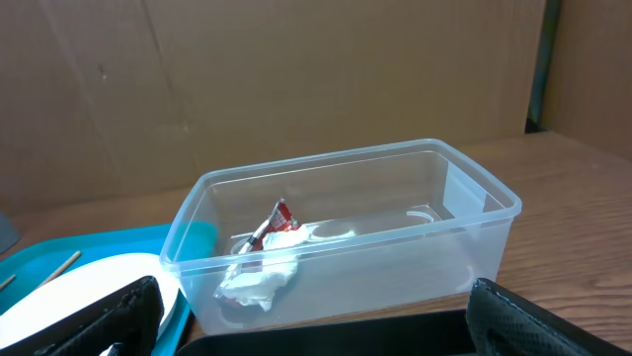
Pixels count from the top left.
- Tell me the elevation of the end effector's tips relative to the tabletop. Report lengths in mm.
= 180
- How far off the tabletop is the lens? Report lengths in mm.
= 251
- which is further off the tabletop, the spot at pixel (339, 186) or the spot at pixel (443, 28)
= spot at pixel (443, 28)
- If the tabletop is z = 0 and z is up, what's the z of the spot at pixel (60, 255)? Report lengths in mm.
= 0
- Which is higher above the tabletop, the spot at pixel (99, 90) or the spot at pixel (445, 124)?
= spot at pixel (99, 90)
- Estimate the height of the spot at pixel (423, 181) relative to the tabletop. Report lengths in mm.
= 40
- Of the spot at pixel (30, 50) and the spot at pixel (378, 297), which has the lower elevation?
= spot at pixel (378, 297)
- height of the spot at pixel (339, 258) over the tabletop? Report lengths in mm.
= 75
